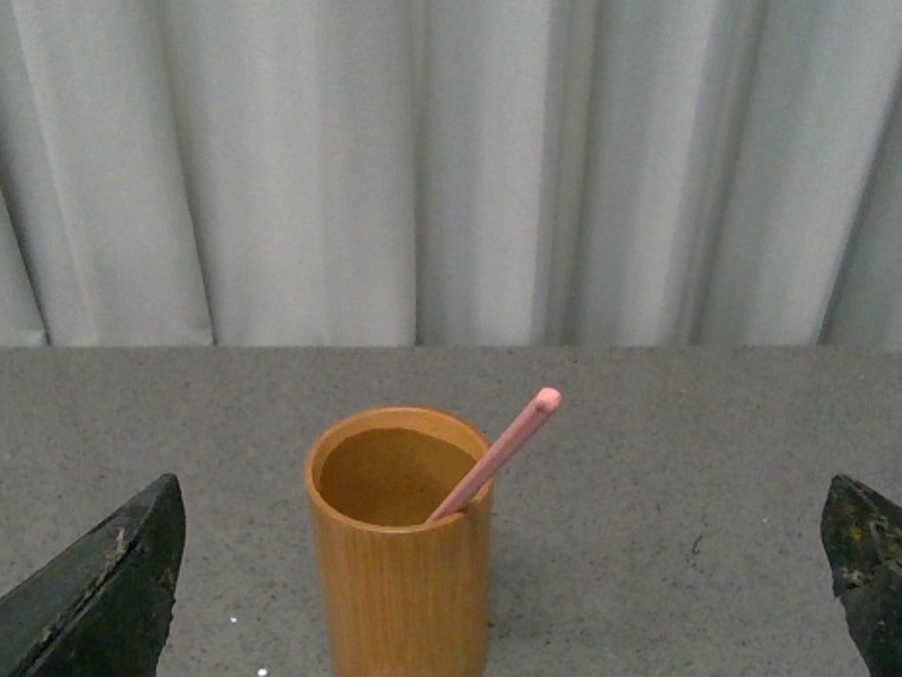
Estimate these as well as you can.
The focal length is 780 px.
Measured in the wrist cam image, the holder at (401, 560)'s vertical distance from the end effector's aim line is 17.4 centimetres down.
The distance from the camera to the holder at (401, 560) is 31.7 centimetres.
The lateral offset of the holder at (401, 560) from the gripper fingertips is 1.8 centimetres left.
